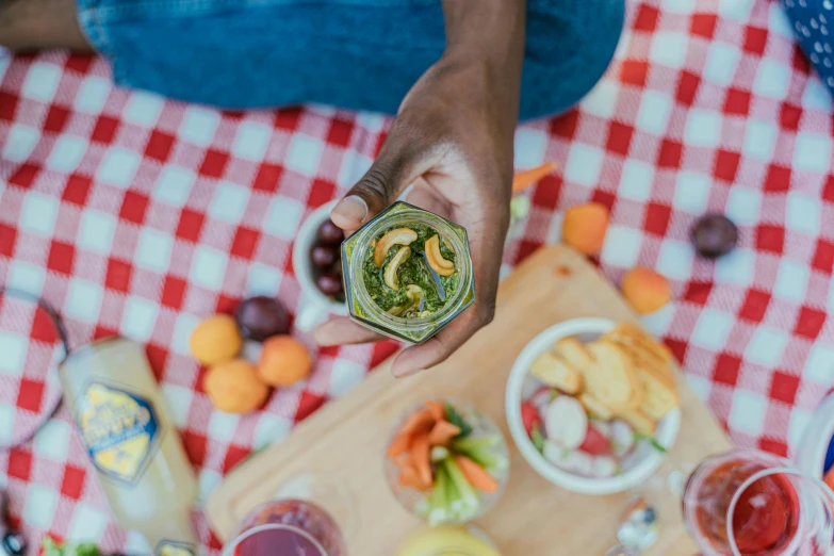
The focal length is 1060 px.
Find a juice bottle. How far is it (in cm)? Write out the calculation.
Position in the image: (131, 442)
Opposite edges: (91, 344), (180, 555)
Span in pixels = sqrt((180 - 91)^2 + (555 - 344)^2) = 229 px
Real span: about 17.8 cm
Distance = focal length * real span / span in pixels = 1060 * 17.8 / 229 = 82.4 cm
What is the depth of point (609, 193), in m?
0.890
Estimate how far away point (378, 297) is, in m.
0.621
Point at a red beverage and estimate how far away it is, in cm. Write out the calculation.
Position in the image: (750, 510)
Opposite edges: (690, 479), (797, 528)
Span in pixels = sqrt((797 - 690)^2 + (528 - 479)^2) = 118 px
Real span: about 8.5 cm
Distance = focal length * real span / span in pixels = 1060 * 8.5 / 118 = 76.4 cm
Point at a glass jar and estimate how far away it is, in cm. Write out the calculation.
Position in the image: (365, 251)
Opposite edges: (370, 221), (441, 327)
Span in pixels = sqrt((441 - 370)^2 + (327 - 221)^2) = 128 px
Real span: about 7.5 cm
Distance = focal length * real span / span in pixels = 1060 * 7.5 / 128 = 62.1 cm
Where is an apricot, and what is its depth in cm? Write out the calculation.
Position in the image: (234, 387)
Opposite edges: (205, 376), (265, 397)
Span in pixels = sqrt((265 - 205)^2 + (397 - 376)^2) = 64 px
Real span: about 5.1 cm
Distance = focal length * real span / span in pixels = 1060 * 5.1 / 64 = 84.5 cm
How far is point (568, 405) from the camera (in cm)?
79.7
